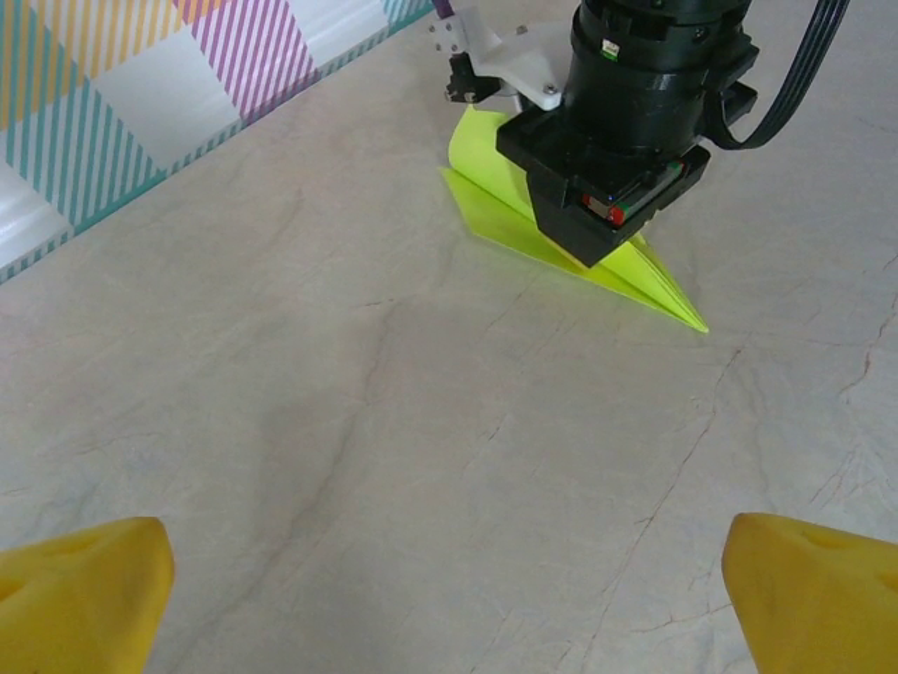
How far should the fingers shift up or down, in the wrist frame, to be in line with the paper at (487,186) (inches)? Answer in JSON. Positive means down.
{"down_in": -0.2}
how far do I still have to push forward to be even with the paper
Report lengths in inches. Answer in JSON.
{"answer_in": 11.7}
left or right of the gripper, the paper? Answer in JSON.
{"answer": "right"}
